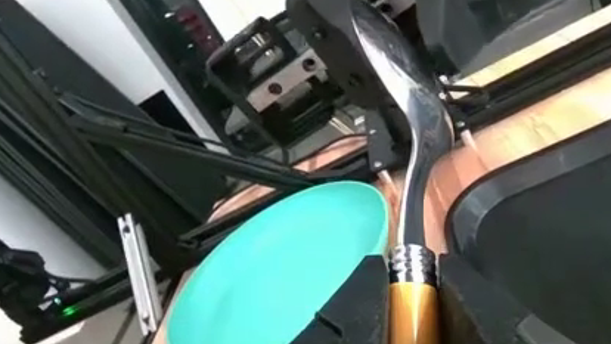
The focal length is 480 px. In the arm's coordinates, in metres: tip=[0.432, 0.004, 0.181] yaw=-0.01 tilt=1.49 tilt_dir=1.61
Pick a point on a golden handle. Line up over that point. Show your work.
Golden handle: at (412, 315)
Where the gripper would land: (408, 274)
Error right in the image ≈ 0.001 m
Error up in the image ≈ -0.018 m
Image right, in the arm's axes = (cos(yaw), sin(yaw)) = (cos(-0.01), sin(-0.01)) = (1.000, -0.010)
Image up, in the arm's axes = (-sin(yaw), cos(yaw)) = (0.010, 1.000)
Move = error right * image right + error up * image up = 0.001 * (1.000, -0.010) + (-0.018) * (0.010, 1.000) = (0.001, -0.018) m
New position = tip + move = (0.432, 0.004) + (0.001, -0.018) = (0.433, -0.014) m
Length of the move = sqrt(0.001^2 + (-0.018)^2) = 0.018 m
Already lined up (within 0.02 m)? 0.018 < 0.02, so yes
